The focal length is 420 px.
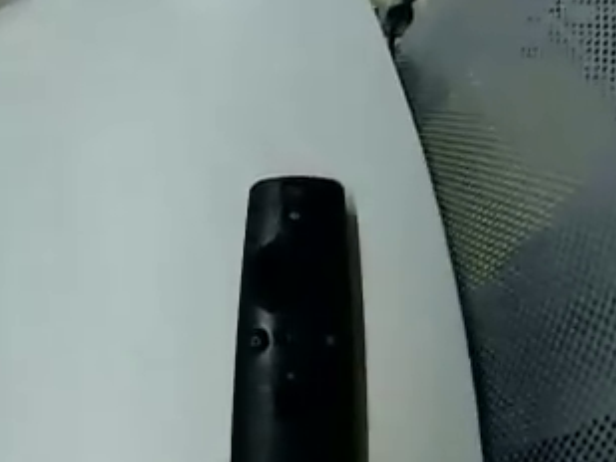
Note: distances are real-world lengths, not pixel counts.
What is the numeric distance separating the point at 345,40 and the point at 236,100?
0.09 metres

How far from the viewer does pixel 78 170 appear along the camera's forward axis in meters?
0.19

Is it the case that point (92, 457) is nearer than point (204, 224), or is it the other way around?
point (92, 457)

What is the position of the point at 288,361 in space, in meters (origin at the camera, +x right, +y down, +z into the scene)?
(-0.006, 0.040, 0.123)

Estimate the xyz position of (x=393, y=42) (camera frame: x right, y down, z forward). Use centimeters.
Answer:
(5.6, -12.6, 25.6)

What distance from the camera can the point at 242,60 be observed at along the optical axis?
0.24 m

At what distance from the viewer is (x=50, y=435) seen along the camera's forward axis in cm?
12.2

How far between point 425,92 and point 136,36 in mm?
200

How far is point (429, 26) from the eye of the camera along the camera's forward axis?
21.3 cm

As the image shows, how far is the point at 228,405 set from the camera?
0.13 m

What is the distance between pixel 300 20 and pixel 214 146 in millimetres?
129

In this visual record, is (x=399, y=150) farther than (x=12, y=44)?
No

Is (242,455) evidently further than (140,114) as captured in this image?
No

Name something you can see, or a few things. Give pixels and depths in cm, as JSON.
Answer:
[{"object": "long black remote control", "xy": [296, 383], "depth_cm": 12.0}, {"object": "white table", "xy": [38, 303], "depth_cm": 15.2}]

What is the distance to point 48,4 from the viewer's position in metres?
0.33

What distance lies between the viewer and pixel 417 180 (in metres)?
0.18

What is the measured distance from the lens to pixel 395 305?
0.15 meters

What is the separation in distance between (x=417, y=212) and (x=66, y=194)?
0.17 meters
